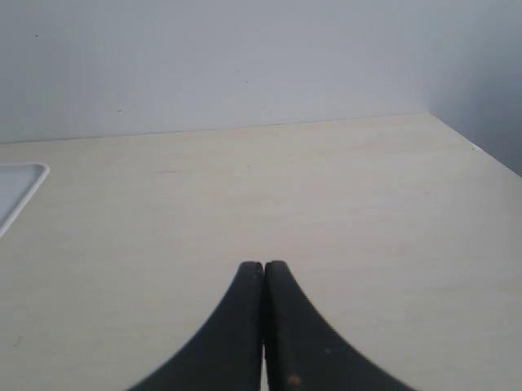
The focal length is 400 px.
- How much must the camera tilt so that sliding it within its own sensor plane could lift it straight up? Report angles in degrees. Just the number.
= 33
